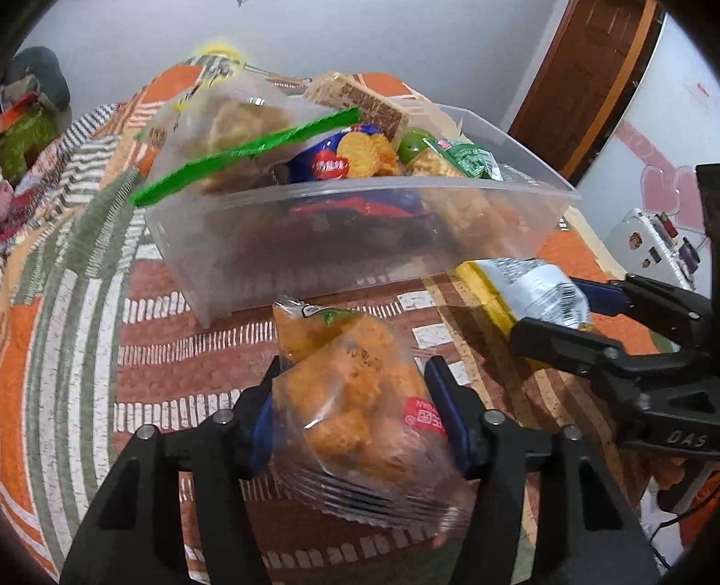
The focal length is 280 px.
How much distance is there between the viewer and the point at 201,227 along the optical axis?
89 millimetres

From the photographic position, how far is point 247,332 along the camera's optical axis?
0.135 m

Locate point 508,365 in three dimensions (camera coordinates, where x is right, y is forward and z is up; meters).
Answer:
(0.082, 0.137, -0.041)

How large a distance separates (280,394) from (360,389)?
0.026 m

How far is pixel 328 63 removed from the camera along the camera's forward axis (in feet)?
3.719

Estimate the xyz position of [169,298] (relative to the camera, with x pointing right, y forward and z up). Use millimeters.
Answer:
(-118, 147, -4)

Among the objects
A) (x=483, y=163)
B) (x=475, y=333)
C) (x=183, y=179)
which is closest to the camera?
(x=183, y=179)

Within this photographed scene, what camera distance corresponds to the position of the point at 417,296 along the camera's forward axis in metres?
0.162

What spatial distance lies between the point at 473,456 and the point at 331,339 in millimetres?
58

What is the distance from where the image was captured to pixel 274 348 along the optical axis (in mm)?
130

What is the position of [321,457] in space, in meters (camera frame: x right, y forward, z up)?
(-0.011, 0.067, -0.045)

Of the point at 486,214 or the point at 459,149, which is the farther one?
the point at 459,149

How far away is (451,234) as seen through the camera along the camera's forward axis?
0.470ft

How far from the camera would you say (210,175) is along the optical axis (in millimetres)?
81

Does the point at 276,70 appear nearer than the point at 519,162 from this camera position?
No

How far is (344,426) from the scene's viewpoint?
7.1 centimetres

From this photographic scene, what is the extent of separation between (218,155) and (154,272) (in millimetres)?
127

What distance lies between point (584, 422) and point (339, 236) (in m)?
0.172

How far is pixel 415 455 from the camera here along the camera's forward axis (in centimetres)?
6.9

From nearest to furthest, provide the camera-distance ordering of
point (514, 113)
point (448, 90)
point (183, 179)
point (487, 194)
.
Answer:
point (183, 179) → point (487, 194) → point (448, 90) → point (514, 113)

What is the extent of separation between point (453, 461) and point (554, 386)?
108mm

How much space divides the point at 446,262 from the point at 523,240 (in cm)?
6.5
